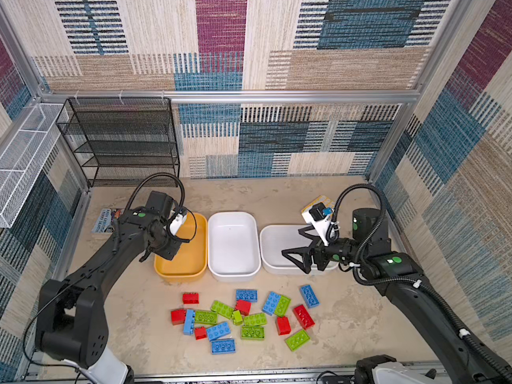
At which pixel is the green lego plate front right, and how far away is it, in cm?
(298, 339), 83.0 cm
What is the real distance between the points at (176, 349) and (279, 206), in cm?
62.7
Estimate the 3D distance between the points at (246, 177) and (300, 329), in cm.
65.1
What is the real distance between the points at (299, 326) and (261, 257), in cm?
22.1
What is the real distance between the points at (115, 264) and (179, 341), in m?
0.415
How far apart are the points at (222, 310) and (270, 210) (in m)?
0.419
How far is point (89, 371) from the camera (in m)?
0.514
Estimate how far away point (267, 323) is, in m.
0.865
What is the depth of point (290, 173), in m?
1.276
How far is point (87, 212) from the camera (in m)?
1.149
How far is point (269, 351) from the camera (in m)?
0.815
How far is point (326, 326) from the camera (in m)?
0.860
